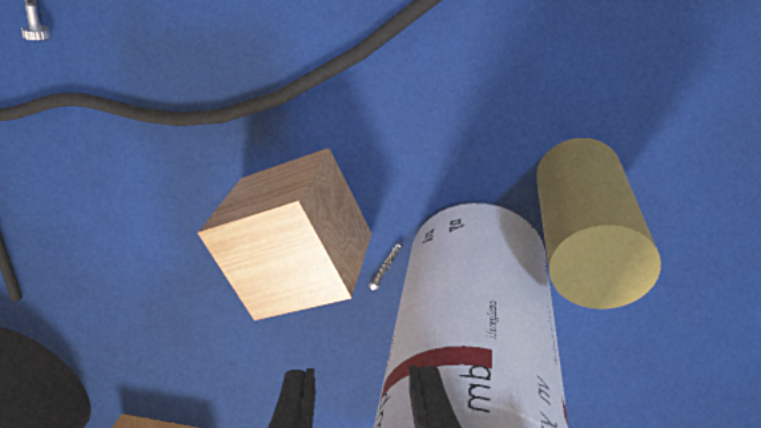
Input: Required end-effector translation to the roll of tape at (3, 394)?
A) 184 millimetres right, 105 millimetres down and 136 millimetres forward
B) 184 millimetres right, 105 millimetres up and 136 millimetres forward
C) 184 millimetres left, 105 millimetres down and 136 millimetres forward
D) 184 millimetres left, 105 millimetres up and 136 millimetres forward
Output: C
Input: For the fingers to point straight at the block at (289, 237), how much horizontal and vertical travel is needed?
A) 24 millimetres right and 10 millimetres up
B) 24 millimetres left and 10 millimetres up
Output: B
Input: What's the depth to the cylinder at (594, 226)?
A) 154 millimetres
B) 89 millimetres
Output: A
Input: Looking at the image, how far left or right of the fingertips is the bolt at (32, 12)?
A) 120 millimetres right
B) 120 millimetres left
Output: B
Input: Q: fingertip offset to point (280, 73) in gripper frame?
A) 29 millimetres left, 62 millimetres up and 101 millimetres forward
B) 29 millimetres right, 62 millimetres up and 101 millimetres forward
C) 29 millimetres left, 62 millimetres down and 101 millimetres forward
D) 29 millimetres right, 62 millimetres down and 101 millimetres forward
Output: A
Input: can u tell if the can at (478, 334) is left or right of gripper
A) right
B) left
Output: A
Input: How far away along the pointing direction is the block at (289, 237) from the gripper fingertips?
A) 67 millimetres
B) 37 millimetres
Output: A
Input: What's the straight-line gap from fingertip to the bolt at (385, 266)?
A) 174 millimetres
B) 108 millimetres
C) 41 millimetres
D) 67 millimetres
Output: B
